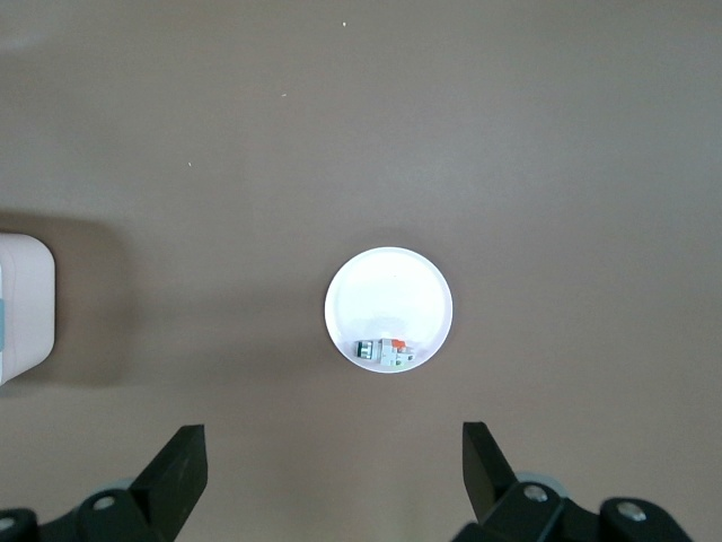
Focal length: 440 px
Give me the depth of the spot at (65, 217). approximately 63.6 centimeters
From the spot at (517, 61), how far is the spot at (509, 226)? approximately 23.0 centimeters
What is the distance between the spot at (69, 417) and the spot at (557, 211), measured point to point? approximately 80.2 centimeters
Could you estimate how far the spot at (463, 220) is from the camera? approximately 63.3 centimeters
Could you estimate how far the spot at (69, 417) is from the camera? approximately 67.0 centimeters
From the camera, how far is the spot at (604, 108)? approximately 61.3 centimeters
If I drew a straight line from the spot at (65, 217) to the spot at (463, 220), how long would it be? approximately 58.2 centimeters
